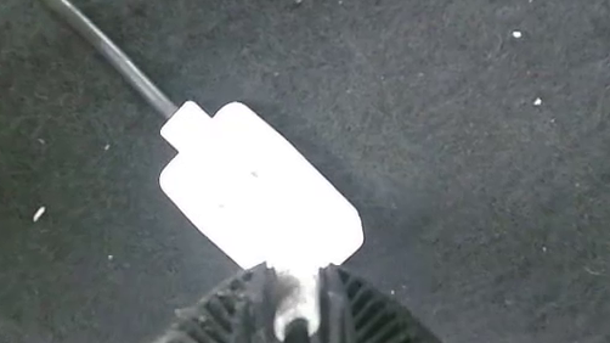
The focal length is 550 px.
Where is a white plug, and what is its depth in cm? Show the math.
Position in the image: (259, 196)
Endpoints: (174, 115), (324, 266)
Apparent size = sqrt((324 - 174)^2 + (266 - 115)^2) = 213 px
Actual size ≈ 5.4 cm
Distance = focal length * actual size / apparent size = 550 * 5.4 / 213 = 13.9 cm
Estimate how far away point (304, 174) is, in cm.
13.9
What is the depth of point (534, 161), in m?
0.142
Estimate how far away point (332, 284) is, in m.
0.127
